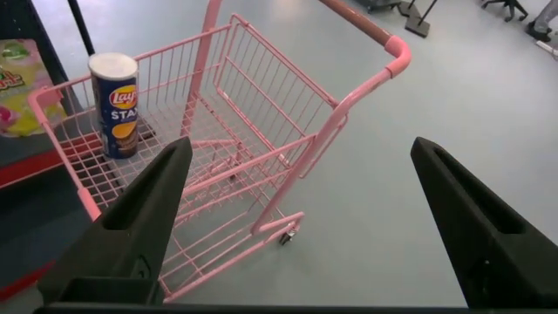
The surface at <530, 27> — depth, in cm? Somewhere near 326.6 cm.
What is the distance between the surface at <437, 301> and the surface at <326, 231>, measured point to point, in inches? It comes to 20.1 in.
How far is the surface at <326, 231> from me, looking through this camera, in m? Somewhere near 1.231 m.
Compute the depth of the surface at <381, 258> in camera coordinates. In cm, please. The surface at <381, 258> sits about 121.5 cm away.
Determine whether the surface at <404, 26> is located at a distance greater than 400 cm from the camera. no
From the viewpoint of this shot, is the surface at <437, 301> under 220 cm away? yes
